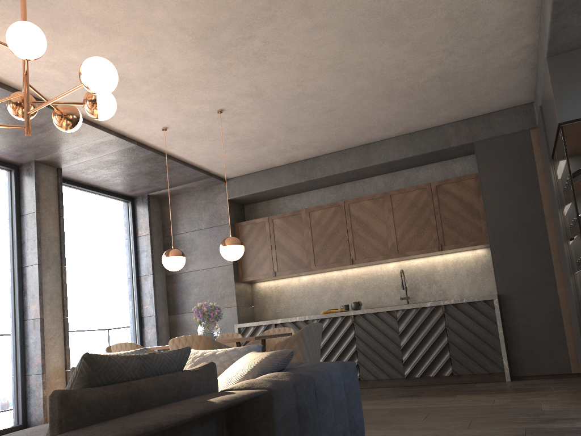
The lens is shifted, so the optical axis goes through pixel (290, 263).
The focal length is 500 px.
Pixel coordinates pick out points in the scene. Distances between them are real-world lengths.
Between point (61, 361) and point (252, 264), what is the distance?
9.03 feet

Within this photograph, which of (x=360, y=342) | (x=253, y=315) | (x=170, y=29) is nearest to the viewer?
(x=170, y=29)

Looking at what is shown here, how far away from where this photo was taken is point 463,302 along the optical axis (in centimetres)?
569

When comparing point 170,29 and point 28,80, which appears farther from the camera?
point 170,29

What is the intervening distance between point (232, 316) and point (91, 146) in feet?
9.53

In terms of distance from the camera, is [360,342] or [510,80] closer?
[510,80]

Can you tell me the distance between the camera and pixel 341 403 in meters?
2.58

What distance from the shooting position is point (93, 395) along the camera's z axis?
57.9 inches

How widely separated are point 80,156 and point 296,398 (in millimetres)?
4705

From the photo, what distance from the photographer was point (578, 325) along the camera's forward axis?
469 centimetres

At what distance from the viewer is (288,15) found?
365 cm

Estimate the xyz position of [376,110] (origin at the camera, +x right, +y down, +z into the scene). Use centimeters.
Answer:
(94, -167, 546)

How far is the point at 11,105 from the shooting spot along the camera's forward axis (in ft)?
11.0

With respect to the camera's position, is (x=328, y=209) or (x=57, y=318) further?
(x=328, y=209)

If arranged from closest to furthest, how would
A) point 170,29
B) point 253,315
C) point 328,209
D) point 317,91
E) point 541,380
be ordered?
1. point 170,29
2. point 317,91
3. point 541,380
4. point 328,209
5. point 253,315

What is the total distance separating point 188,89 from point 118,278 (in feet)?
11.2

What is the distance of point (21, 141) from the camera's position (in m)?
5.20

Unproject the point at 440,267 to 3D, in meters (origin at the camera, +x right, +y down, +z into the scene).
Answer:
(1.91, 0.05, 6.41)

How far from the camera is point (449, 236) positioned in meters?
6.06

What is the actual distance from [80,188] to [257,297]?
2.86 metres

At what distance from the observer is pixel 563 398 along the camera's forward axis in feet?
13.7

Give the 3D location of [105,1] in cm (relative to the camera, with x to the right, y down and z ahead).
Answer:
(-122, -173, 331)

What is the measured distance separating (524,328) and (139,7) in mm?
4826
